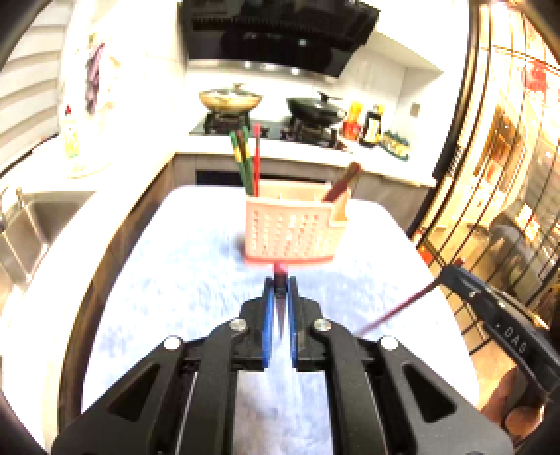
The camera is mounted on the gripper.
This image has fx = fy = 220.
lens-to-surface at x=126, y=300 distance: 0.28m
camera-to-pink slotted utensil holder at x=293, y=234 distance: 0.36m
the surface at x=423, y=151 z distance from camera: 1.06m
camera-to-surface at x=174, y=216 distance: 0.48m
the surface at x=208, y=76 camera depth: 1.01m
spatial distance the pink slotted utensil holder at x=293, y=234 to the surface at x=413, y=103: 1.41m
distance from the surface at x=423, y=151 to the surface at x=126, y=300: 1.50m
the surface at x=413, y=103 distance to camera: 1.07m
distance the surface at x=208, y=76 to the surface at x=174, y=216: 1.04m
